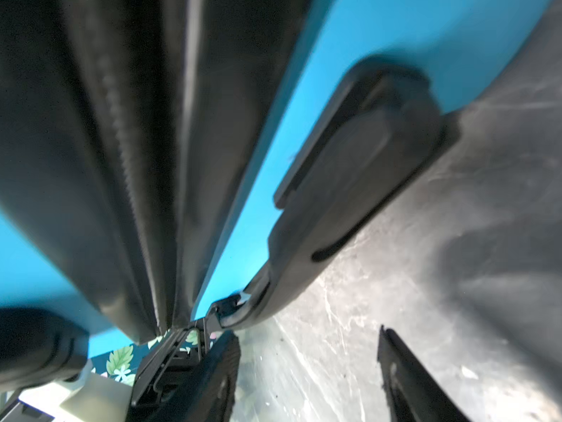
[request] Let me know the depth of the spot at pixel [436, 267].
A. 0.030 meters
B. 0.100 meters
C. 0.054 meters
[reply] B
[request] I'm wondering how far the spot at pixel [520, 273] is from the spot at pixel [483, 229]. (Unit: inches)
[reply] 0.7 inches
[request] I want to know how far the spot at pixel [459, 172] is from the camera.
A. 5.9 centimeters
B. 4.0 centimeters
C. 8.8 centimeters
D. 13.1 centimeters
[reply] C
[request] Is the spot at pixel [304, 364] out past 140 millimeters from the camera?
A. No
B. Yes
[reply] B
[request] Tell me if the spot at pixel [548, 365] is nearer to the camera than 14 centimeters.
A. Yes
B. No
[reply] A
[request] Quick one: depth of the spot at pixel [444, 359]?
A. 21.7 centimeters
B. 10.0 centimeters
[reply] B
